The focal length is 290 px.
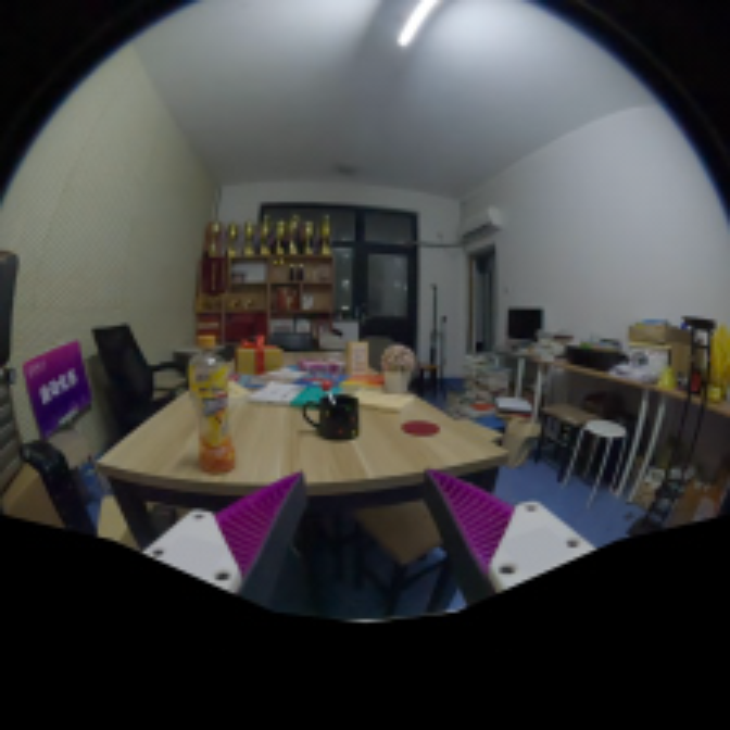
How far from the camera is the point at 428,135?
221.3 cm

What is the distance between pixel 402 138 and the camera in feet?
7.642

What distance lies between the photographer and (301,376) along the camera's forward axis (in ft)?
3.657

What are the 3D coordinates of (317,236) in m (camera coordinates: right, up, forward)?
(-0.615, 1.648, 3.396)

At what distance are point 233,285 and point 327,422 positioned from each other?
339.0 cm

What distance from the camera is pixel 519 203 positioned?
252.6 centimetres

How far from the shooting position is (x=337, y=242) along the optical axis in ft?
12.085

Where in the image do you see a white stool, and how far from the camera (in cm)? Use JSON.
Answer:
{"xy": [604, 428], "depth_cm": 122.0}

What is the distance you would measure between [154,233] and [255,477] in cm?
257.1

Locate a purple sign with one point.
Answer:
(57, 386)

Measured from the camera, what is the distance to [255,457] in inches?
18.45

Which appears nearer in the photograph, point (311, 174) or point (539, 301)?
point (539, 301)

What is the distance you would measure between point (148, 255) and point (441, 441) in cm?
261.2

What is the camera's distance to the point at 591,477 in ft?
4.744

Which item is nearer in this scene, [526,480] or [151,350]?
[526,480]

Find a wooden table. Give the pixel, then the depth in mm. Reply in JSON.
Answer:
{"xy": [311, 448], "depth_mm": 530}

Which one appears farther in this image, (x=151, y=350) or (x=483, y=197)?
(x=483, y=197)

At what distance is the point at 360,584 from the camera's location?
88.3 centimetres

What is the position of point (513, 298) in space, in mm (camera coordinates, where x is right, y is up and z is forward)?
(1734, 771, 2969)

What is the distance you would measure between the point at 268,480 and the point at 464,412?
2.106 meters
